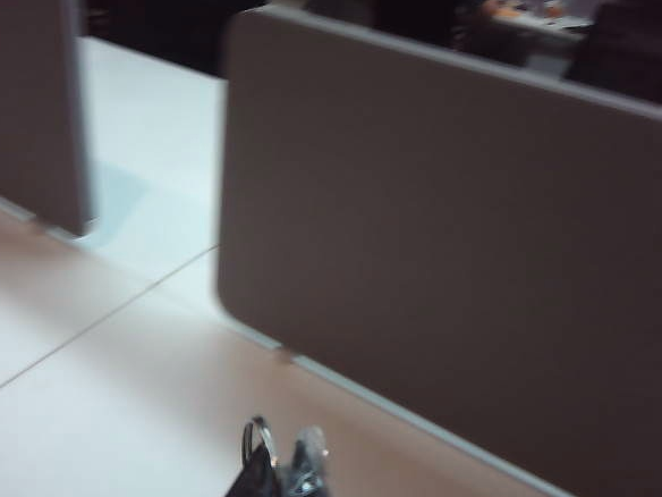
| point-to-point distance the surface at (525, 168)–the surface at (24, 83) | 54 centimetres |
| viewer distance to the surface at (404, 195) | 41 centimetres |
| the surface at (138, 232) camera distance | 75 centimetres |
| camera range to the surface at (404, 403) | 52 centimetres |
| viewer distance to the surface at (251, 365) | 57 centimetres |
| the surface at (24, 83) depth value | 58 centimetres |
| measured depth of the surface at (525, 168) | 36 centimetres |
